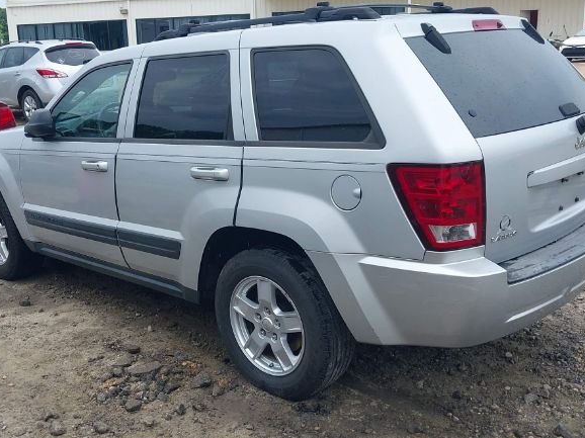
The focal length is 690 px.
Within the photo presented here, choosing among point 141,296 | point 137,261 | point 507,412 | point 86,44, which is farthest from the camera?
point 86,44

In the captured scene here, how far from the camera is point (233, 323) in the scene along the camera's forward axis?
367 cm

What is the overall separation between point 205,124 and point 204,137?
0.07m

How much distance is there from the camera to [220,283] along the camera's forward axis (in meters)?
3.64

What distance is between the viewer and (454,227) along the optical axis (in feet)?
9.51

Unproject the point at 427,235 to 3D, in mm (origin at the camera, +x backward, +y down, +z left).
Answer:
(-2900, 66, -556)

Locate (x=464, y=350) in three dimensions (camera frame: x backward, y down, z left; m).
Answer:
(-4.07, 0.76, -0.98)

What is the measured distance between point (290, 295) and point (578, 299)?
2.37 metres

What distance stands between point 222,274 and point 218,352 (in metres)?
0.71

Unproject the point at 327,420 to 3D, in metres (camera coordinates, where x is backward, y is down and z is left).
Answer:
(-3.41, 0.98, -0.17)

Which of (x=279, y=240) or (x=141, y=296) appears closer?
(x=279, y=240)

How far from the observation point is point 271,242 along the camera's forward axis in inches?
136

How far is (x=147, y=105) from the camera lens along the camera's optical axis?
4037mm

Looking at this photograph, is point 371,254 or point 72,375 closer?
point 371,254

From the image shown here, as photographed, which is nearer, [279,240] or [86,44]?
[279,240]

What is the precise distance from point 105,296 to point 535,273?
3151 millimetres

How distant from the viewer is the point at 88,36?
38.0 m

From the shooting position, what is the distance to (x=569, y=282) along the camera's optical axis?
3333 mm

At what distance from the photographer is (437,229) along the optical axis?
289cm

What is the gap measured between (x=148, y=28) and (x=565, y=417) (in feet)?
121

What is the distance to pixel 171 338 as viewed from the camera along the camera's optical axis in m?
4.32

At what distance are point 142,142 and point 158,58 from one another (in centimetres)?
52

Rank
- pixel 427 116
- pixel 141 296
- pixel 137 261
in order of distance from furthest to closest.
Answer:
pixel 141 296, pixel 137 261, pixel 427 116
